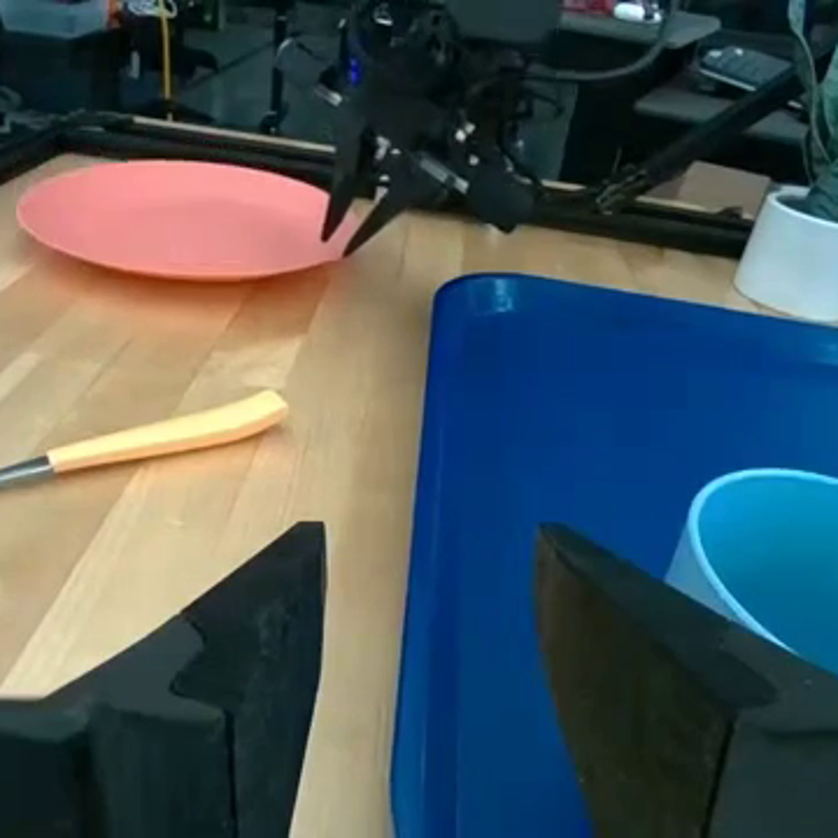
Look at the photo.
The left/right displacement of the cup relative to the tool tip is eleven centimetres right.
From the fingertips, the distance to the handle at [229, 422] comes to twenty-five centimetres.
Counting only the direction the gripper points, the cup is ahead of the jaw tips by eight centimetres.
